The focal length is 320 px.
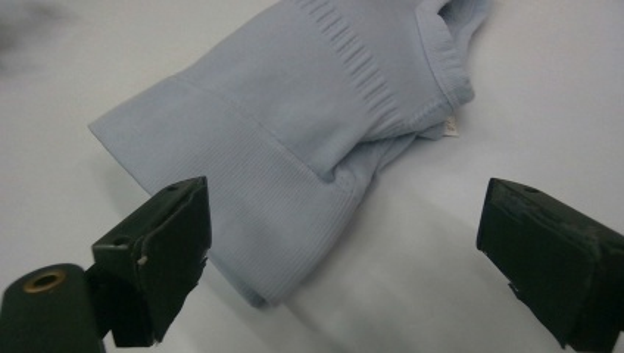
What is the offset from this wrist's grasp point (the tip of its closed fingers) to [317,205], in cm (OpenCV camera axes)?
(-0.6, 0.7, 4.2)

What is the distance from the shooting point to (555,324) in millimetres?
67

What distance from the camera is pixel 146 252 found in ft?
0.207

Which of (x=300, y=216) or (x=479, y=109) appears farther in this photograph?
(x=479, y=109)

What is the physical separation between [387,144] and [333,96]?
0.040 m

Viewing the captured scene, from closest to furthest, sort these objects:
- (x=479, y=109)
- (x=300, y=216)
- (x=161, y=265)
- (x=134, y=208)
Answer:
1. (x=161, y=265)
2. (x=300, y=216)
3. (x=134, y=208)
4. (x=479, y=109)

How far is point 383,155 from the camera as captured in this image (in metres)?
0.174

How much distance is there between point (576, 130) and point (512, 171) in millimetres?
52

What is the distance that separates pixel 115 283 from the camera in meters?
0.062

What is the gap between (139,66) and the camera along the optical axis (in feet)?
0.897

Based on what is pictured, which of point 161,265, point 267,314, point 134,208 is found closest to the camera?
point 161,265

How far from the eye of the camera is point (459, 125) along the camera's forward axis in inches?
7.46

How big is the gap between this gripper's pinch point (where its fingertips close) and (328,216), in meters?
0.042

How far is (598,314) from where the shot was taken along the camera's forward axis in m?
0.061

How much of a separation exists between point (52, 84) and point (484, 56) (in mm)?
347

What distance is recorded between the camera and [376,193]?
0.540ft

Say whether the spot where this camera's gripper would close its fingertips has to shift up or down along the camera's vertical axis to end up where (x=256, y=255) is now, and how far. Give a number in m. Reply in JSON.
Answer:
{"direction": "down", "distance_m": 0.028}

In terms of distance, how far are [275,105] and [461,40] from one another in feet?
0.502

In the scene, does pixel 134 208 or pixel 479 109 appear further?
pixel 479 109

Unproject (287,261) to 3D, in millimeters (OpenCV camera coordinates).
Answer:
(-10, 37, 139)

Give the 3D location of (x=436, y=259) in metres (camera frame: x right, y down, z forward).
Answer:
(0.055, 0.037, 0.140)

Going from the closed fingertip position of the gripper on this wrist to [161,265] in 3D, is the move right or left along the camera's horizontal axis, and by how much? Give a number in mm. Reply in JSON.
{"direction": "left", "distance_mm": 41}

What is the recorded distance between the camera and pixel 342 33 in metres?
0.178

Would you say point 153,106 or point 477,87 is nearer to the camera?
point 153,106

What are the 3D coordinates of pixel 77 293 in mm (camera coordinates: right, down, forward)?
(-41, 21, 56)

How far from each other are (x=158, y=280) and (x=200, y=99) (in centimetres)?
13.7

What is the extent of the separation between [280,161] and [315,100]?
39 millimetres
